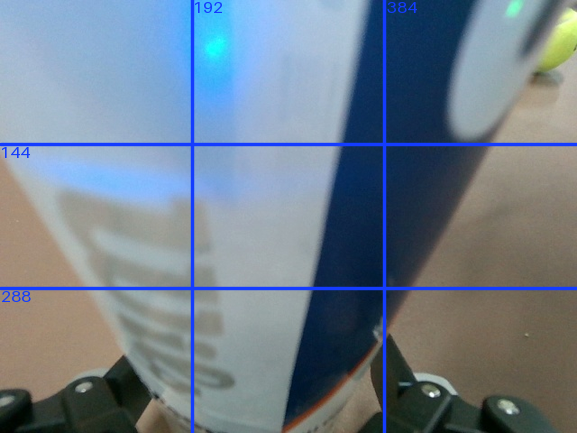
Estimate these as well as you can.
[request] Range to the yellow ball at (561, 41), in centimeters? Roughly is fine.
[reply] Depth: 37 cm.
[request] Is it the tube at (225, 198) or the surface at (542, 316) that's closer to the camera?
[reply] The tube at (225, 198) is closer to the camera.
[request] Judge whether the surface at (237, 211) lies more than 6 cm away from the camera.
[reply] Yes.
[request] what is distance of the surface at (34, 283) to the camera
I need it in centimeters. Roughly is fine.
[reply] Depth: 20 cm.
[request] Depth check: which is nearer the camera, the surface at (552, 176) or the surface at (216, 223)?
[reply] The surface at (216, 223) is closer.
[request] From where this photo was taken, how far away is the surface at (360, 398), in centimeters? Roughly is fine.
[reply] Somewhere near 17 cm.
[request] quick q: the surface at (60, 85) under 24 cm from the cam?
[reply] Yes.
